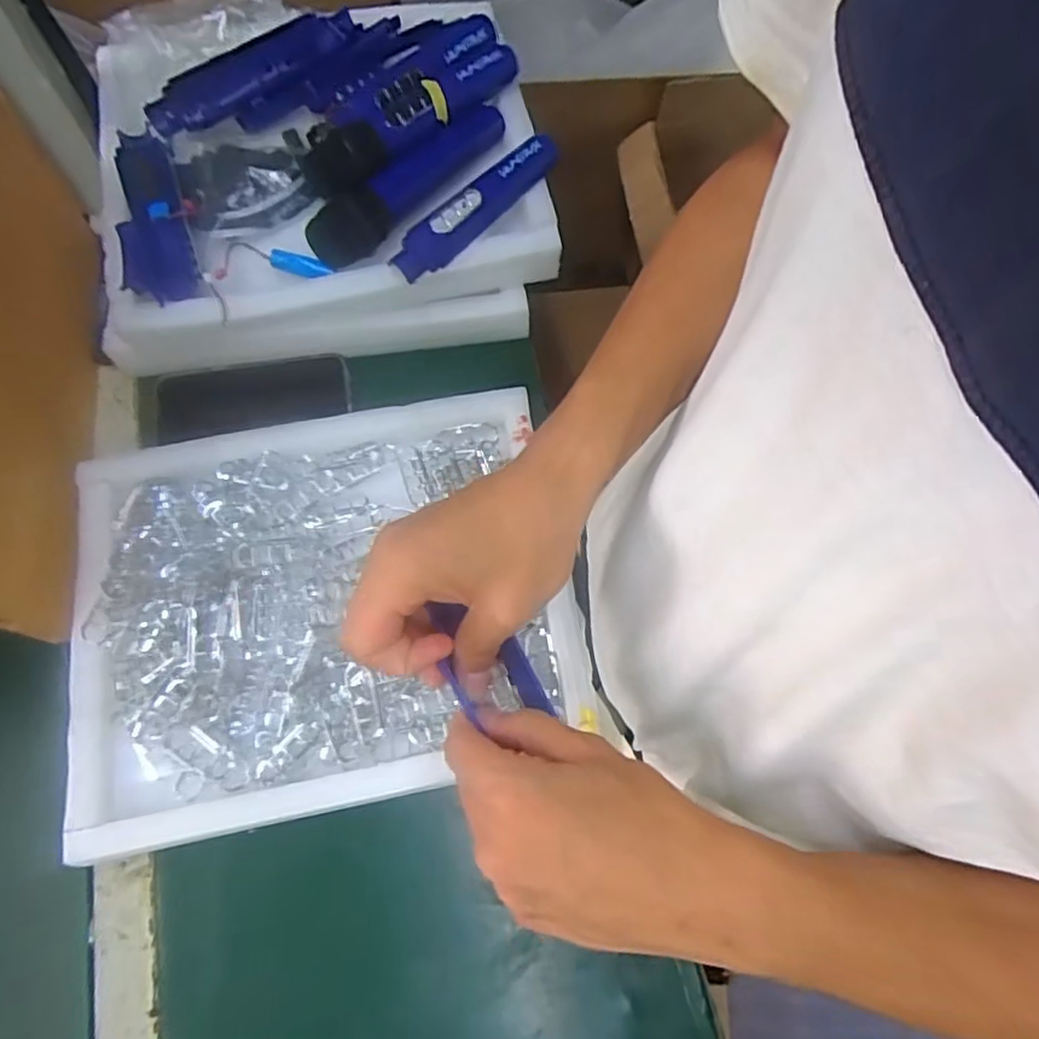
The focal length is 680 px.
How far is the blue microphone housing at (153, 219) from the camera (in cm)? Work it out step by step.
Opposite edges: (124, 134), (166, 303)
Real size ≈ 13.7 cm
Size in pixels = √((166 − 124)² + (303 − 134)²) = 174 px
Distance from the camera = focal length × real size / size in pixels = 680 × 13.7 / 174 = 53.5 cm
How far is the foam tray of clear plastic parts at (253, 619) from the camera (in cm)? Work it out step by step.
Opposite edges: (65, 743), (584, 626)
Real size ≈ 38.9 cm
Size in pixels = √((584 − 65)² + (743 − 626)²) = 532 px
Distance from the camera = focal length × real size / size in pixels = 680 × 38.9 / 532 = 49.7 cm
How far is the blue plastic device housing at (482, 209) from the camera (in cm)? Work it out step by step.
Opposite edges: (399, 271), (555, 146)
Real size ≈ 15.9 cm
Size in pixels = √((555 − 399)² + (271 − 146)²) = 200 px
Distance from the camera = focal length × real size / size in pixels = 680 × 15.9 / 200 = 54.1 cm
